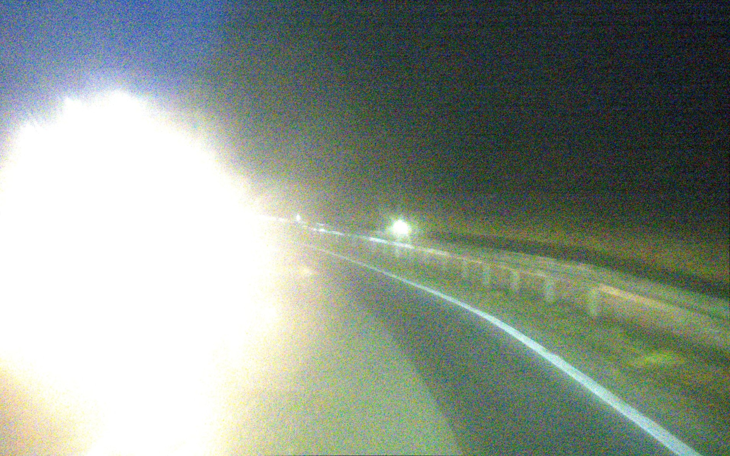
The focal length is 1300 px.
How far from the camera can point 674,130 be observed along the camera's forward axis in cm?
2560

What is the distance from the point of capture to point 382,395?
10738 millimetres

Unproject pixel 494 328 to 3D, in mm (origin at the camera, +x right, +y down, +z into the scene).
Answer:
(1774, 1399, 17524)

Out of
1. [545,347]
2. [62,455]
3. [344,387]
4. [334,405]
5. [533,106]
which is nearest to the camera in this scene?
[62,455]

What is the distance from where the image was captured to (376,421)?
9.61 metres

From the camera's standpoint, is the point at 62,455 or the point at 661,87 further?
the point at 661,87

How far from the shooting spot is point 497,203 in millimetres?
33889

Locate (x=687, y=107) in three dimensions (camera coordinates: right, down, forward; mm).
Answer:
(5889, -2089, 23643)

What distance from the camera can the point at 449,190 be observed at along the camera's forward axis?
138ft

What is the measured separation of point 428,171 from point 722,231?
101ft

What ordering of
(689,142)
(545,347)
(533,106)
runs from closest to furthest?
(545,347) < (689,142) < (533,106)

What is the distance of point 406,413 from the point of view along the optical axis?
994 cm

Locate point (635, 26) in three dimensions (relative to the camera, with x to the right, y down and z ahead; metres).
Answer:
(5.77, -4.13, 27.50)

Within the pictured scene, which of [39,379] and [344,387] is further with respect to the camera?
[39,379]

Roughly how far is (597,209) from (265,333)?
35.2ft

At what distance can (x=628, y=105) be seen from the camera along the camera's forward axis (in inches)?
1059

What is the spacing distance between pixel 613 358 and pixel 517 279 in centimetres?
1208

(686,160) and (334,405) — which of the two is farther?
(686,160)

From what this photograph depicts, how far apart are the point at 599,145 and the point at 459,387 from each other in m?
17.9

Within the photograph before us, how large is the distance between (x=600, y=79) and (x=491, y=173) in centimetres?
1023

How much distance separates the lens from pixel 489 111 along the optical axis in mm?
42433

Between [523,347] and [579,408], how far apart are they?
4436 mm

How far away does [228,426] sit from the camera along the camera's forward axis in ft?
30.8
